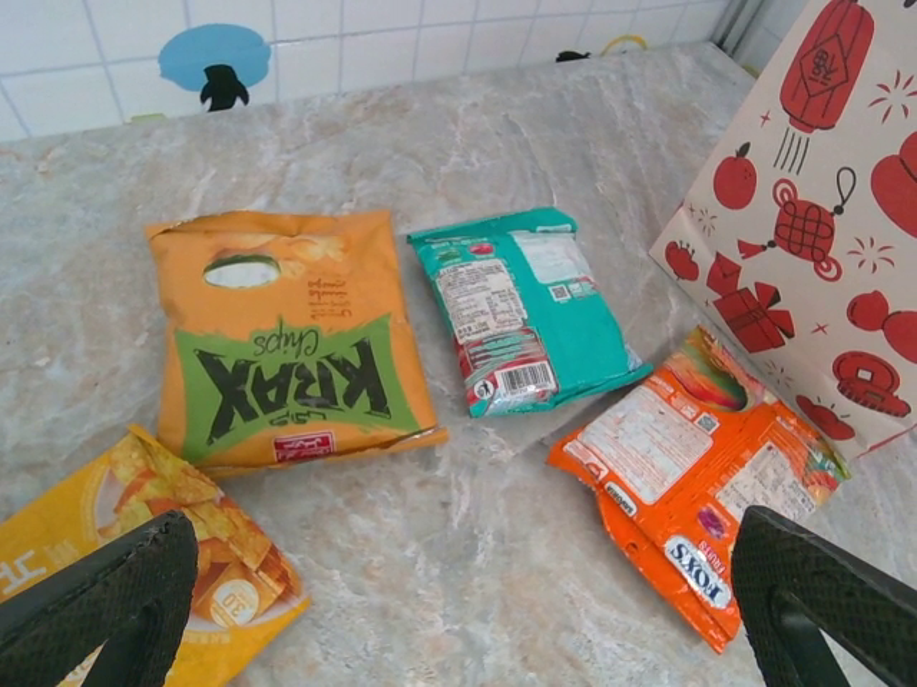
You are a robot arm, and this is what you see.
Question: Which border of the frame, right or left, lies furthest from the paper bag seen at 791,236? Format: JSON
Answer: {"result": "left"}

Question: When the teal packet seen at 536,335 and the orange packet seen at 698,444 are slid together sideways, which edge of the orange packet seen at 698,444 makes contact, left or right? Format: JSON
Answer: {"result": "left"}

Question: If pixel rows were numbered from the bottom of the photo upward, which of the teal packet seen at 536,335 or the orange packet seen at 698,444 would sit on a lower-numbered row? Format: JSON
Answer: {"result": "the orange packet"}

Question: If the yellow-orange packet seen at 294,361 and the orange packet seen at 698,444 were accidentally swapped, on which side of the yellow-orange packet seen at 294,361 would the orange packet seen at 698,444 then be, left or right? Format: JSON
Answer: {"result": "left"}

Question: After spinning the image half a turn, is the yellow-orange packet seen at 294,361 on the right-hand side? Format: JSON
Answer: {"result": "yes"}

